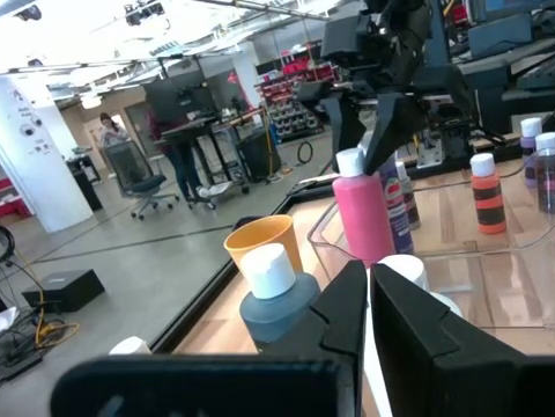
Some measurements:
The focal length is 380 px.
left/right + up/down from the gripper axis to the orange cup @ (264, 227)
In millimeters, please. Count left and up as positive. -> 93, -114
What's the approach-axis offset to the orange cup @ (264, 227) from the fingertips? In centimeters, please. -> 31.6
